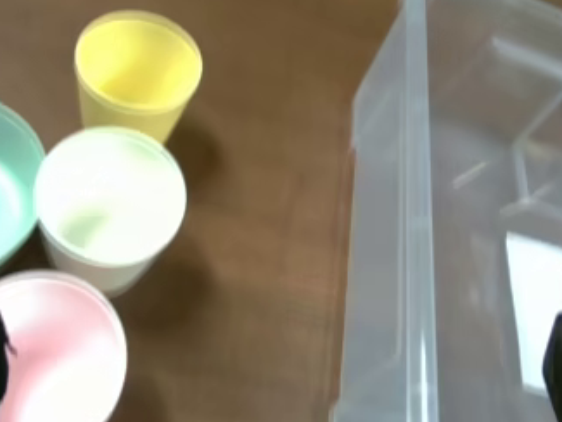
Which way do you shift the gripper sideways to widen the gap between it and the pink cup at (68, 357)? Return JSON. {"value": "right"}
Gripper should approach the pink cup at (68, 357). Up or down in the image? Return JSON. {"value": "down"}
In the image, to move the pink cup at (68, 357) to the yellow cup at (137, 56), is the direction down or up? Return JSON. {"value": "up"}
